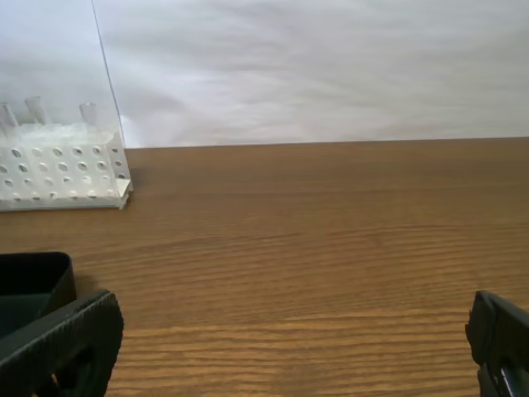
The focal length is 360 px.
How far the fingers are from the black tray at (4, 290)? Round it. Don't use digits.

thirty-five centimetres

